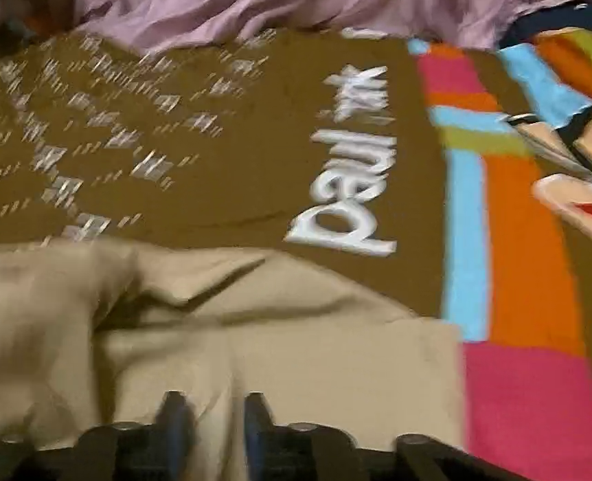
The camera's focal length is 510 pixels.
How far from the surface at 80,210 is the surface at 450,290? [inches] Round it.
approx. 10in
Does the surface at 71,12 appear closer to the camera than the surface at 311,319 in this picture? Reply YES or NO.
NO
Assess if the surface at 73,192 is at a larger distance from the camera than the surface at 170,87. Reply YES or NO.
NO
